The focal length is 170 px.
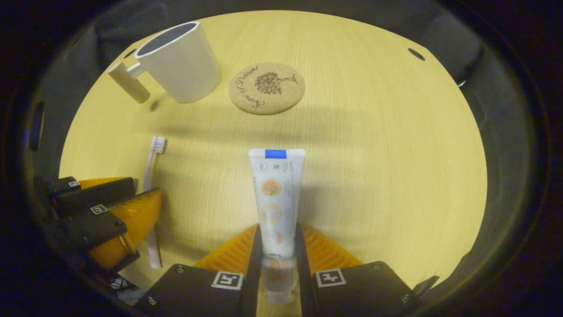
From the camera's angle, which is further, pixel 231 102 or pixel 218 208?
pixel 231 102

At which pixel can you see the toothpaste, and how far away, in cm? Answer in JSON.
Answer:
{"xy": [276, 196], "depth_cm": 11.0}

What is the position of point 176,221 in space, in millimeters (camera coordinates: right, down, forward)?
(-118, 80, 149)

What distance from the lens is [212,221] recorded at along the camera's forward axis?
0.150 m

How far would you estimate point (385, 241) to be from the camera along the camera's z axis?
138 millimetres

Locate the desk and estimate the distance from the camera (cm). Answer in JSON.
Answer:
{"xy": [386, 165], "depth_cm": 16.3}

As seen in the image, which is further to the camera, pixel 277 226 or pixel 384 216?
pixel 384 216

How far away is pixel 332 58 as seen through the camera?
213mm

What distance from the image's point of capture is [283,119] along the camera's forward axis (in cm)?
18.1

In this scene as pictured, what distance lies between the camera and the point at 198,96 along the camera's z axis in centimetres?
18.2

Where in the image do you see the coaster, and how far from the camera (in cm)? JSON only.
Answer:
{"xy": [266, 89], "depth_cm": 19.0}

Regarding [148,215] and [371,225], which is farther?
[371,225]

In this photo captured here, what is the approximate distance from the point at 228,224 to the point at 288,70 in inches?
8.96

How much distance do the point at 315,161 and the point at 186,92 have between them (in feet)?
0.580

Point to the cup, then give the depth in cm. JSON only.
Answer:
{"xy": [179, 64], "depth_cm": 11.8}

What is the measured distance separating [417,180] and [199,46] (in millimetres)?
305

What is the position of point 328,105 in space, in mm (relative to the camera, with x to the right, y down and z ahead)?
(57, -72, 186)

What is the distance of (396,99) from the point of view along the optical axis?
0.191 m

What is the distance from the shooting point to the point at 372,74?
204 millimetres

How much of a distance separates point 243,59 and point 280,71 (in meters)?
0.072

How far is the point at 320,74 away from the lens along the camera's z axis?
0.661 ft
